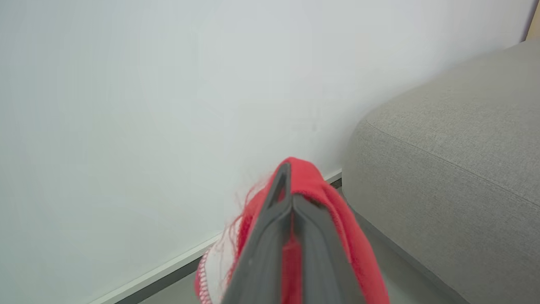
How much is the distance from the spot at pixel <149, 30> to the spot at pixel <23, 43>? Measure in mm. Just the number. 143
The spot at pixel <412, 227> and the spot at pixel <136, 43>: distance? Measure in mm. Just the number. 500
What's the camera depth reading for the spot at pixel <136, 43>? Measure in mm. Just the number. 359
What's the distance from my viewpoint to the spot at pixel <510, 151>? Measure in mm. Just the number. 350
